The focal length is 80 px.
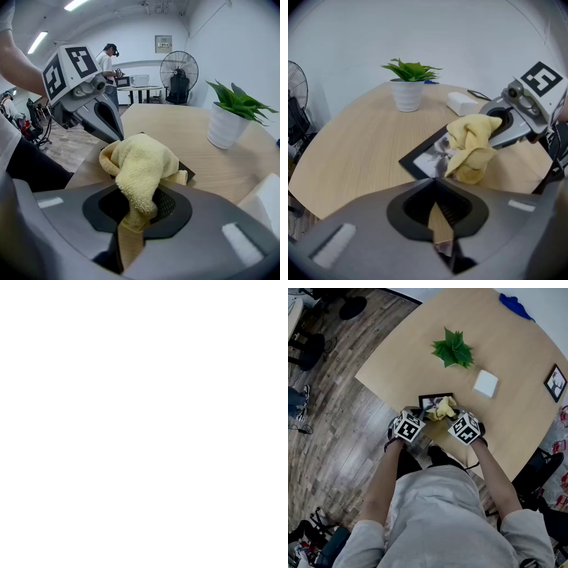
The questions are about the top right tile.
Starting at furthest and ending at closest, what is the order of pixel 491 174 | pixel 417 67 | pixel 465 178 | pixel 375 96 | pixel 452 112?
pixel 375 96
pixel 452 112
pixel 417 67
pixel 491 174
pixel 465 178

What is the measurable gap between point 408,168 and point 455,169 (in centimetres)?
6.7

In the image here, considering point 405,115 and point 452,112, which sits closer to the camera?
point 405,115

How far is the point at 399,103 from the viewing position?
0.801 ft

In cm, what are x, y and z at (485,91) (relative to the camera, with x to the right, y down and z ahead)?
(68.1, -58.9, 79.1)

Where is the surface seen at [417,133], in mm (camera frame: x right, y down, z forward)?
(-23, -16, 194)

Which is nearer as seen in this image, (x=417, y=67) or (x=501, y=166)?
(x=501, y=166)

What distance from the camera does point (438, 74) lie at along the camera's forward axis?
2.255 ft

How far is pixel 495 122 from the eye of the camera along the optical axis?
0.340ft

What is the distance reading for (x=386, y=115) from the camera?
0.240 meters

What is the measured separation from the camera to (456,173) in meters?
0.110

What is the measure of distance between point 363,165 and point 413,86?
21.7 centimetres

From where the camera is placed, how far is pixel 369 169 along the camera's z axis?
12.0 cm

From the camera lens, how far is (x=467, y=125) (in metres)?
0.104

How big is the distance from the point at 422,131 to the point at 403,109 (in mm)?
114

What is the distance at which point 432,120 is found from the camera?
0.238 meters

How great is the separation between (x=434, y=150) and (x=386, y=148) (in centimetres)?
9.3

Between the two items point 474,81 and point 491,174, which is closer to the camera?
point 491,174

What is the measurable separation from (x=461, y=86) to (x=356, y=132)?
983 mm

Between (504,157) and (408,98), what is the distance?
306mm

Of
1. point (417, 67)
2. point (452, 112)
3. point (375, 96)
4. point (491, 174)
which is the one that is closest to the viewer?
point (491, 174)

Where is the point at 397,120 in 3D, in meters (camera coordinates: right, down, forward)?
(-0.086, -0.055, 0.225)

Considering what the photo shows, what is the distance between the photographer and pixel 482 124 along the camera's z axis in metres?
0.099
